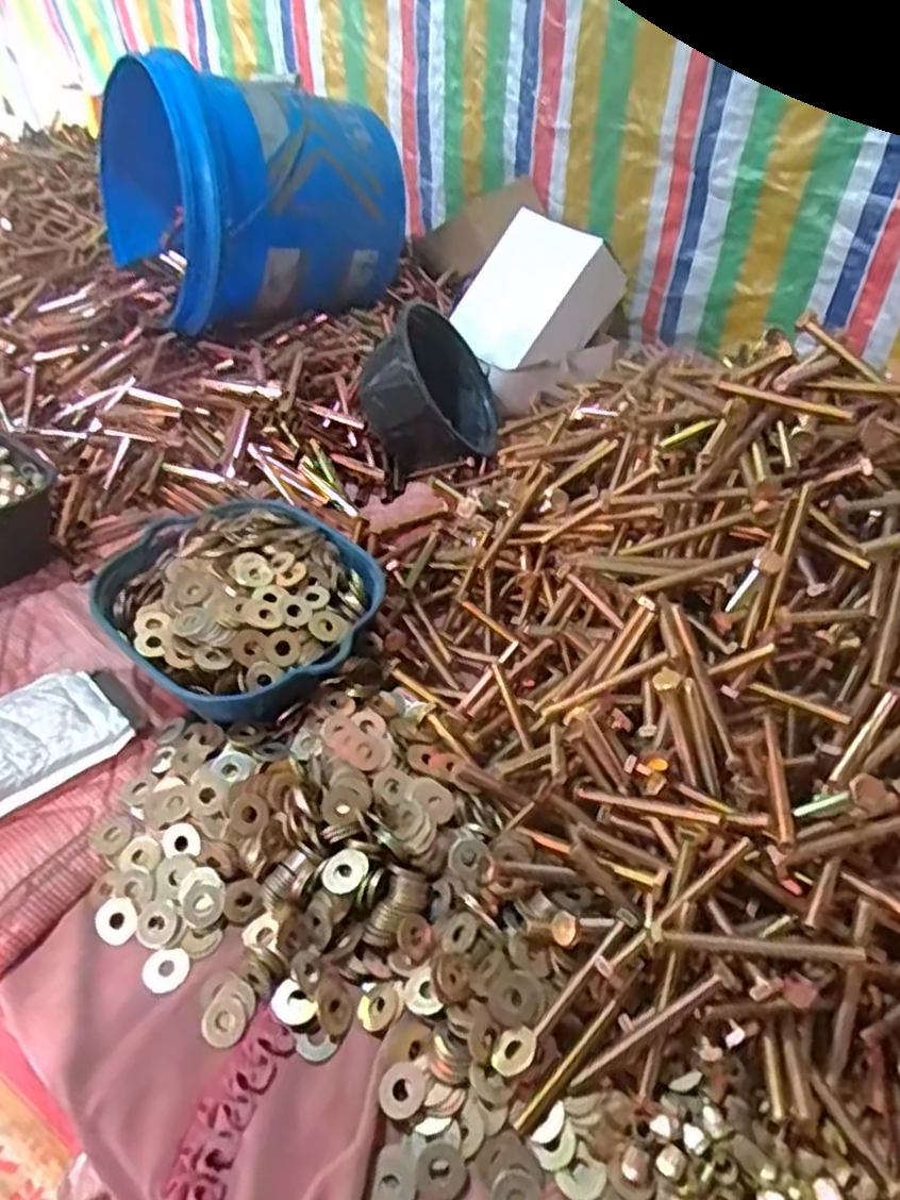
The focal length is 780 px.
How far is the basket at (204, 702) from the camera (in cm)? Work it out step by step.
Opposite edges: (319, 521), (157, 685)
Real size: about 17.5 cm
Size in pixels = sqrt((319 - 157)^2 + (685 - 521)^2) = 231 px
Depth = focal length * real size / size in pixels = 780 * 17.5 / 231 = 59.1 cm
